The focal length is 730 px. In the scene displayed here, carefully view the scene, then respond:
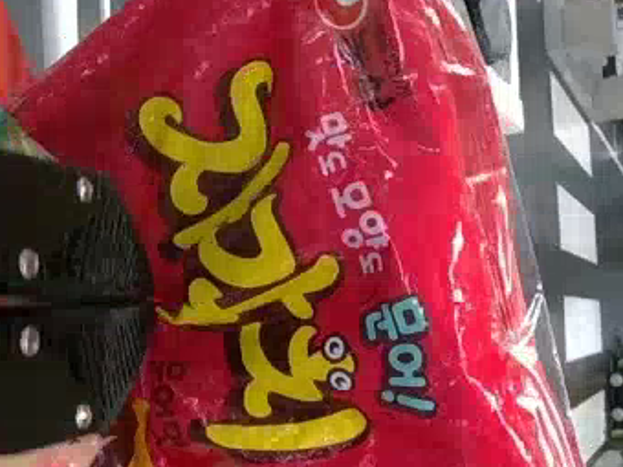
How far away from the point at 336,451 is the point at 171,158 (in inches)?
2.93

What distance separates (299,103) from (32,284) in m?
0.066

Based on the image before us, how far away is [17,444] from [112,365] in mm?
26

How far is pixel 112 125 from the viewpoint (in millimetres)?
168

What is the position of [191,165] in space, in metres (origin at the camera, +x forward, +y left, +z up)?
(0.163, 0.026, 0.014)

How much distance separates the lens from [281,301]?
163 millimetres

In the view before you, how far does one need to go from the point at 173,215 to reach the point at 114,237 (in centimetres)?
1.7

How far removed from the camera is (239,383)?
0.165 metres

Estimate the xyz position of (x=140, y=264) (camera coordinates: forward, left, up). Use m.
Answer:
(0.159, 0.036, -0.007)

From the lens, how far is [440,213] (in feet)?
0.510

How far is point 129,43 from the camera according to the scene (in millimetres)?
167

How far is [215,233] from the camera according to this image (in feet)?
0.534

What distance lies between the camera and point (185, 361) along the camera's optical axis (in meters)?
0.168

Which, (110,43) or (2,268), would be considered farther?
(110,43)

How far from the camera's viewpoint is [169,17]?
16.5 centimetres

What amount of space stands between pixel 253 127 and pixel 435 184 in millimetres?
41

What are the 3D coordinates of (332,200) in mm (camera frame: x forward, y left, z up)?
(160, -5, 7)

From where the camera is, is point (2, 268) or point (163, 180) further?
point (163, 180)

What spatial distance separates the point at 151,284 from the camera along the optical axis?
6.46 inches

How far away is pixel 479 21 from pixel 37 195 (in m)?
1.335
